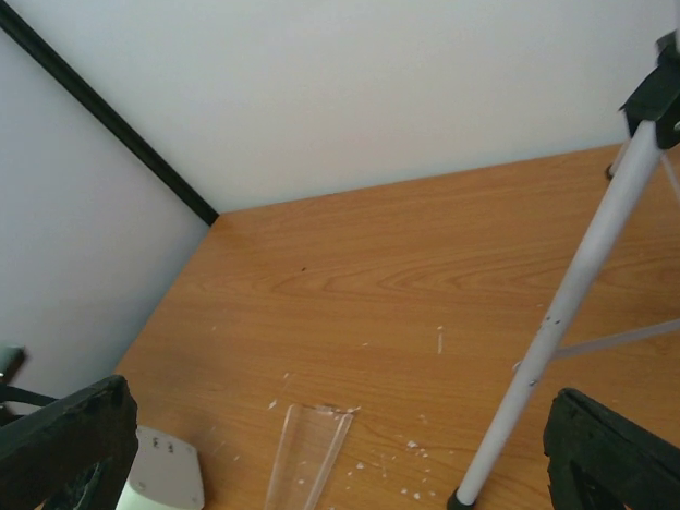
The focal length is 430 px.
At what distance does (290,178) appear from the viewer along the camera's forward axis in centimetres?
79.2

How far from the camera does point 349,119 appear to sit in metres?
0.63

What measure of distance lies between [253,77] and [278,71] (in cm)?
5.0

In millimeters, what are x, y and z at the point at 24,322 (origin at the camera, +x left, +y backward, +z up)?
(554, -736, -118)

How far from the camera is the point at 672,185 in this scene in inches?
15.95

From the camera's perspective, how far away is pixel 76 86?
0.80 metres

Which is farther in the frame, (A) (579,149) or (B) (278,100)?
(B) (278,100)

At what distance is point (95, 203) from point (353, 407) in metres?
0.68

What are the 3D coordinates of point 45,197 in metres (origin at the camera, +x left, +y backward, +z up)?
(0.541, -0.770, 0.105)

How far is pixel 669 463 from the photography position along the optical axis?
6.5 cm

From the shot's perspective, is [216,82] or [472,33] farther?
[216,82]

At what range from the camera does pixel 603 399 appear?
1.106 feet

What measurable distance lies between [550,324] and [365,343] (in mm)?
293

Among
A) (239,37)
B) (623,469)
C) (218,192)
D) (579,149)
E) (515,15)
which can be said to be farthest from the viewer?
(218,192)

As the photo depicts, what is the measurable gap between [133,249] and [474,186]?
0.70 m

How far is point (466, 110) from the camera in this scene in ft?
1.78

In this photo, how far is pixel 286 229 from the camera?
0.77 m

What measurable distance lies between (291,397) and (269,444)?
57mm

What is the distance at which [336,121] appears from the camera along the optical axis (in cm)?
64.0

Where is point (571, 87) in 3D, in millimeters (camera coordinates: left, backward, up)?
(-258, -472, 187)

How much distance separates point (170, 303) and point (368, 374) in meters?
0.51

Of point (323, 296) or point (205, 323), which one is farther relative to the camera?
point (205, 323)

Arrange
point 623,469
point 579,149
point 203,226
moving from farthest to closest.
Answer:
point 203,226 > point 579,149 > point 623,469
